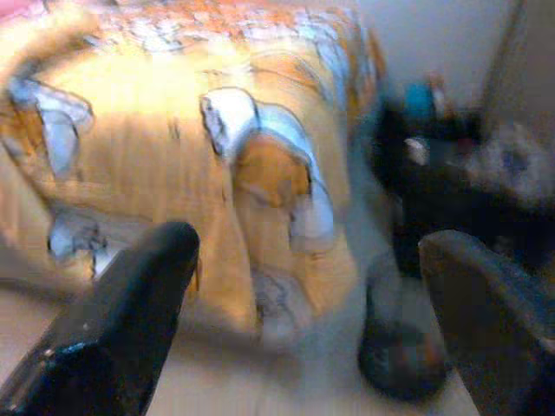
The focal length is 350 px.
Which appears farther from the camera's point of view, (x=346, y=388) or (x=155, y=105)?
(x=346, y=388)

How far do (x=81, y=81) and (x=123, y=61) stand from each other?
0.09m

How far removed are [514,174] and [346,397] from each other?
69.8cm

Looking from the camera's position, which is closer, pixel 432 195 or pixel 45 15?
pixel 45 15

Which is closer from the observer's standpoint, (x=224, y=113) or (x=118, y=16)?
(x=224, y=113)

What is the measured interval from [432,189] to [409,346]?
427 mm

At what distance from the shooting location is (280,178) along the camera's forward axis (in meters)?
0.53

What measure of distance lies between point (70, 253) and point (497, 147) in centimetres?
108.2

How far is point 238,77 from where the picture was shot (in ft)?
1.89

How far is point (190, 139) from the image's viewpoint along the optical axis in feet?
1.69

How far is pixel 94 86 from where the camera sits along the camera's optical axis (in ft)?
1.87

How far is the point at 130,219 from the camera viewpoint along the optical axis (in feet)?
2.00

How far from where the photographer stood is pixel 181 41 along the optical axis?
2.469ft

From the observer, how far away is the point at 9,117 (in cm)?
57.9

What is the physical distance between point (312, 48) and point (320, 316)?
0.57 m

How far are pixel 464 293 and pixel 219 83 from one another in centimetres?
53.9

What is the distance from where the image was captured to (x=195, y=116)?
20.29 inches

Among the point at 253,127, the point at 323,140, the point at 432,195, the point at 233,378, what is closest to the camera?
the point at 253,127

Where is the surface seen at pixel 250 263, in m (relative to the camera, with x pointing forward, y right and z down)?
(0.610, -0.053, 0.097)

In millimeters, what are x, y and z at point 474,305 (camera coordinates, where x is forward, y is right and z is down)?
(77, 42, 21)

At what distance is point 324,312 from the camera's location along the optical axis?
2.040ft

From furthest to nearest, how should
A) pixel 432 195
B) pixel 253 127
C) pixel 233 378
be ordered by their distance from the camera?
1. pixel 432 195
2. pixel 233 378
3. pixel 253 127

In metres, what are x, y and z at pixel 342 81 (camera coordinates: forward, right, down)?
(0.872, 0.152, -0.310)
